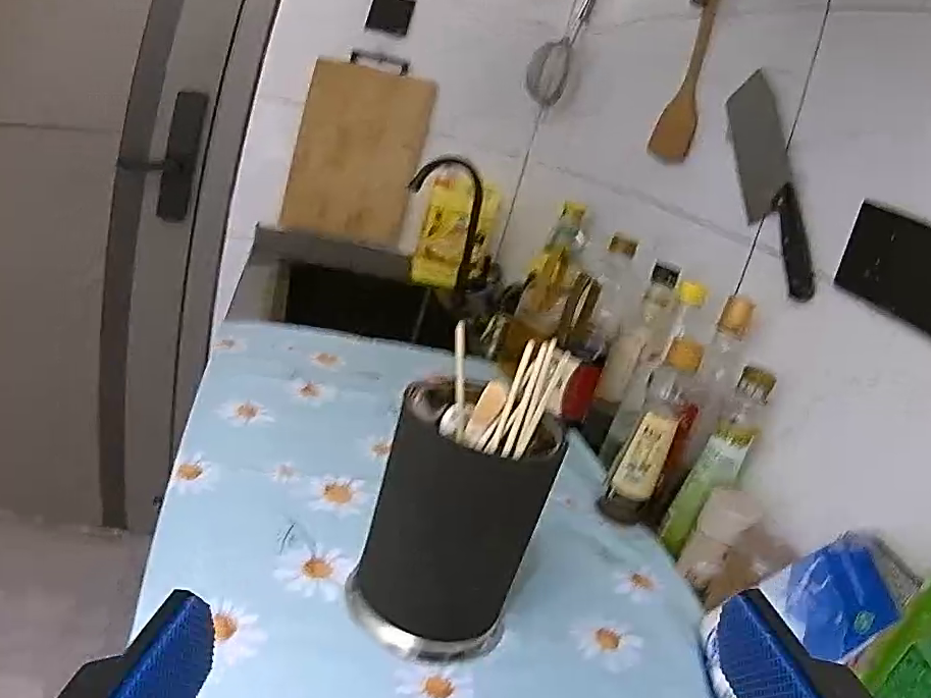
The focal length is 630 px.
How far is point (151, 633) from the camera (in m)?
0.089
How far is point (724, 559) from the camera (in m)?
0.528
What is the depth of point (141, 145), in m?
1.100
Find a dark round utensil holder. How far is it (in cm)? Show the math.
Location: (453, 525)
Edges: (378, 500), (524, 552)
Span in pixels = sqrt((524 - 378)**2 + (552 - 500)**2) = 155 px
Actual span ~ 9.9 cm
Distance = focal length * actual span / span in pixels = 630 * 9.9 / 155 = 40.2 cm
